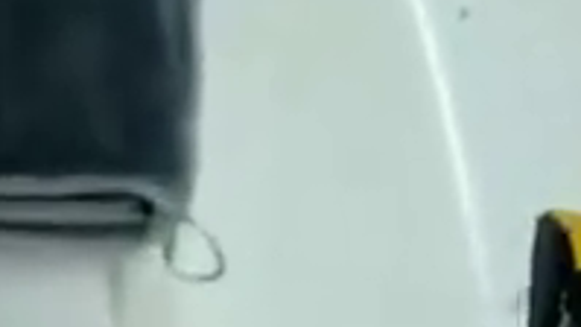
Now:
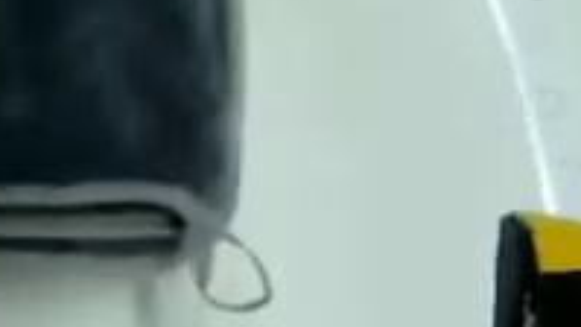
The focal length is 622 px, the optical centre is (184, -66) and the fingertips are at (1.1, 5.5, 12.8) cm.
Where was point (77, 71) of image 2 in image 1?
[59, 77]
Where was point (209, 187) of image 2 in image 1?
[173, 178]
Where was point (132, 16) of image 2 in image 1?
[107, 29]
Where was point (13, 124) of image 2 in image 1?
[4, 123]
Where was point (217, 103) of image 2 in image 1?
[180, 105]
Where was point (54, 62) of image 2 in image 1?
[39, 69]
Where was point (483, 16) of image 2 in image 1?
[412, 36]
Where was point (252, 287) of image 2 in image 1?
[207, 262]
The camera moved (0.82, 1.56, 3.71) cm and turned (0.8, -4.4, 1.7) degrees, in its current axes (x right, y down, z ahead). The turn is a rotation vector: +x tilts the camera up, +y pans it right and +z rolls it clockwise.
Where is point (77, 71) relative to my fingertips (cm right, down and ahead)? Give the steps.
Match in image 1: (59, 77)
Lens distortion: small
Corrected for the turn = (59, 77) rotated by (-0.8, 4.4, -1.7) degrees = (112, 87)
Disparity in x = 112 − 77 = 35 px
Pixels from centre = 112 − 184 = -72 px
Depth = (focal length × move right − pixels from centre × move ahead) / disparity = (622 × 0.82 − (-72) × 3.71) / 35 = (510.04 − (-267.12)) / 35 = 777.16 / 35 = 22.2 cm
Right of the camera ≈ -3.9 cm
Down from the camera ≈ 5.1 cm
Offset = (right, down, depth) − fingertips = (-3.9, 5.1, 22.2) − (1.1, 5.5, 12.8) = (-5.0, -0.4, 9.4) cm
Is that point where the fingertips would close? no
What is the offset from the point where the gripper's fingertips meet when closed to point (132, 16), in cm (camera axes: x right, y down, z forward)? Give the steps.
Match in image 1: (107, 29)
Lens distortion: small
Corrected for the turn = (107, 29) rotated by (-0.8, 4.4, -1.7) degrees = (158, 39)
Disparity in x = 158 − 132 = 26 px
Pixels from centre = 158 − 184 = -26 px
Depth = (focal length × move right − pixels from centre × move ahead) / disparity = (622 × 0.82 − (-26) × 3.71) / 26 = (510.04 − (-96.46)) / 26 = 606.5 / 26 = 23.3 cm
Right of the camera = (x − centre x) × depth / focal length = (132 − 184) × 23.3 / 622 = -1.9 cm
Down from the camera = (y − centre y) × depth / focal length = (16 − (-66)) × 23.3 / 622 = 3.1 cm
Offset = (right, down, depth) − fingertips = (-1.9, 3.1, 23.3) − (1.1, 5.5, 12.8) = (-3.0, -2.4, 10.5) cm
Is that point where the fingertips would close? no
